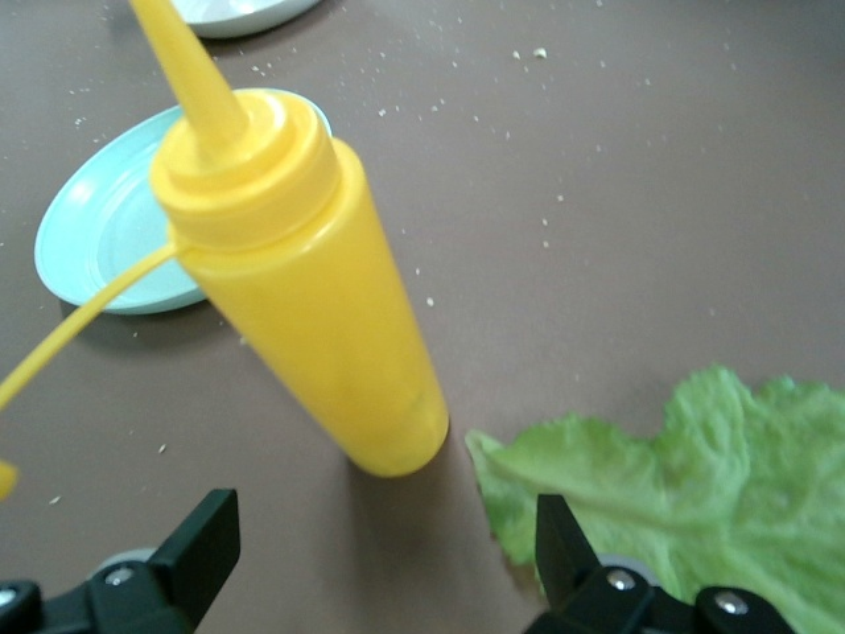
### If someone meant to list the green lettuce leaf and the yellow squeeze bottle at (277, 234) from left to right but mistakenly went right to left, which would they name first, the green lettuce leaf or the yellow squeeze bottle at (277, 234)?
the green lettuce leaf

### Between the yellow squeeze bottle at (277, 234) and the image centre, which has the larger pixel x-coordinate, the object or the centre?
the centre

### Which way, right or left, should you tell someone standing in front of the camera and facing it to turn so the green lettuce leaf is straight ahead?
left

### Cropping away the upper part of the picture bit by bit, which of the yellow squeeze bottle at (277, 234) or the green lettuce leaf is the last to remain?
the green lettuce leaf

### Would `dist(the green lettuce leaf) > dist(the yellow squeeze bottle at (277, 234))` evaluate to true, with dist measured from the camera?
yes

